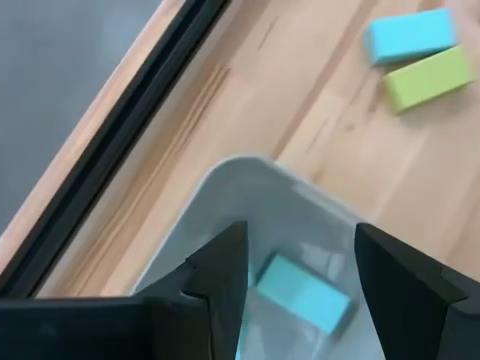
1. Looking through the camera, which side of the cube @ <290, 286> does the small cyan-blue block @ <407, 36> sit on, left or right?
Right
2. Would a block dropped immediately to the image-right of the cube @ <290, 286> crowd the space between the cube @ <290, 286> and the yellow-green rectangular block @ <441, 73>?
Yes
